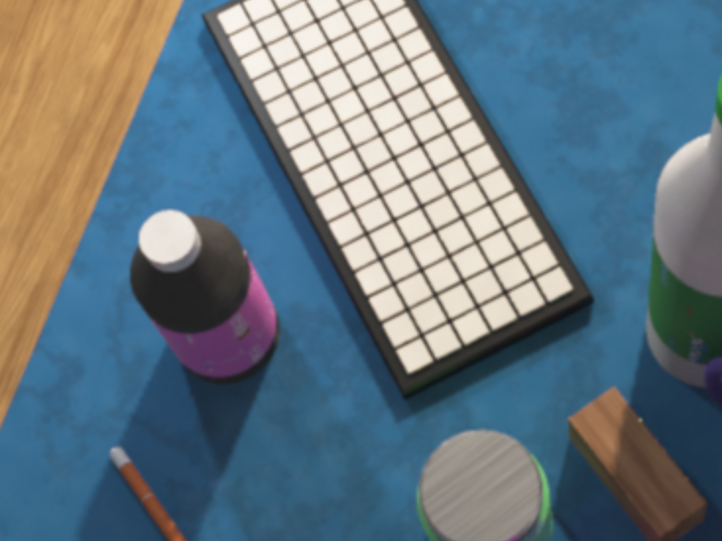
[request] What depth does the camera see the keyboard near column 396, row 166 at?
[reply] 40.9 inches
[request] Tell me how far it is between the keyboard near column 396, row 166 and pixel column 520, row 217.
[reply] 3.4 inches
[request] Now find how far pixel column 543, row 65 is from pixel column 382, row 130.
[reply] 4.6 inches
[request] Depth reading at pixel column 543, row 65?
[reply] 42.0 inches
